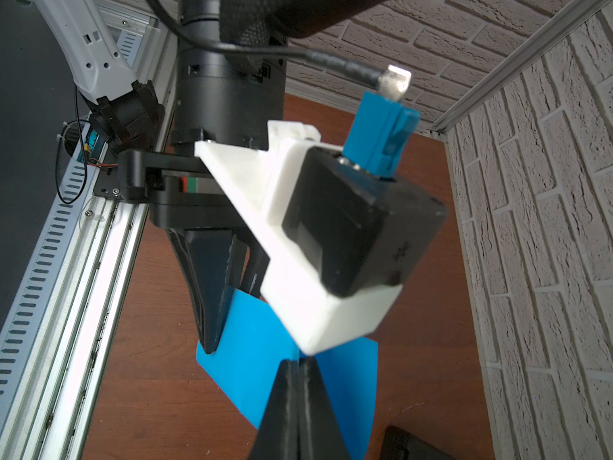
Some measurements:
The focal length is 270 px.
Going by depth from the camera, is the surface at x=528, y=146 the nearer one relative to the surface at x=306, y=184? Nope
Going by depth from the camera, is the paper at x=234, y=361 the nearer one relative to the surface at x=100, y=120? Yep
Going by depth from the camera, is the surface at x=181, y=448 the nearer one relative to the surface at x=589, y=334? Yep
